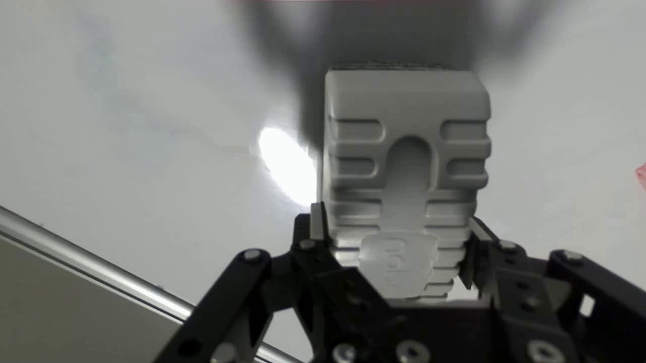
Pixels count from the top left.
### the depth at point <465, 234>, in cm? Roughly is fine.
14 centimeters

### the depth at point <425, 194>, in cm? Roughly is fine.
13 centimeters

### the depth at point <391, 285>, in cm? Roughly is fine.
15 centimeters

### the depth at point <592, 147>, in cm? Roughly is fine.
19 centimeters

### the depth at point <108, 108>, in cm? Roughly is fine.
17 centimeters

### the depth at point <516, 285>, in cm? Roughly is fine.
9 centimeters

